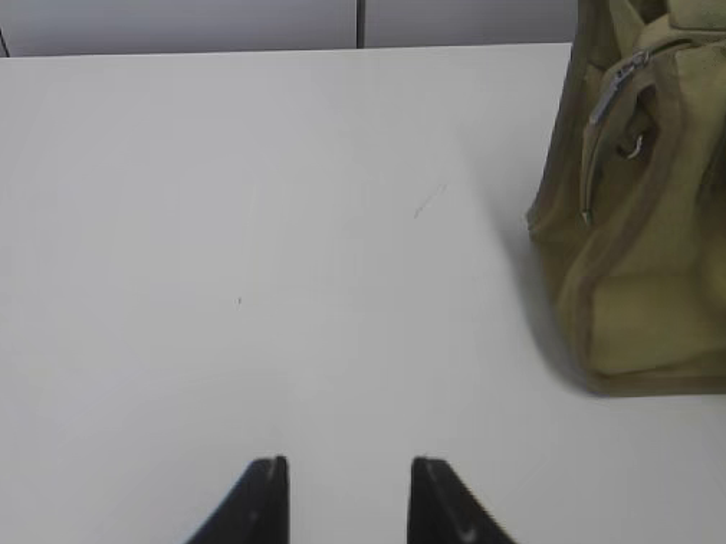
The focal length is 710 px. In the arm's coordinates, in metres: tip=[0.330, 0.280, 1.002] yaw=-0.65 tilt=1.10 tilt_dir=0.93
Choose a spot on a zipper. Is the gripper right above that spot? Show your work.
Zipper: pixel (610, 97)
Where the gripper would land: below the image
Offset right in the image: about 0.127 m
Offset up in the image: about 0.252 m
Image right, in the arm's axes = (cos(yaw), sin(yaw)) = (cos(-0.65), sin(-0.65)) = (0.796, -0.605)
Image up, in the arm's axes = (-sin(yaw), cos(yaw)) = (0.605, 0.796)
Move = offset right * image right + offset up * image up = 0.127 * (0.796, -0.605) + 0.252 * (0.605, 0.796) = (0.254, 0.124) m
Goal = tip + move = (0.330, 0.280) + (0.254, 0.124) = (0.584, 0.404) m
Length of the move = sqrt(0.254^2 + 0.124^2) = 0.283 m
Lined up (within 0.02 m)? 0.283 >= 0.02, so no
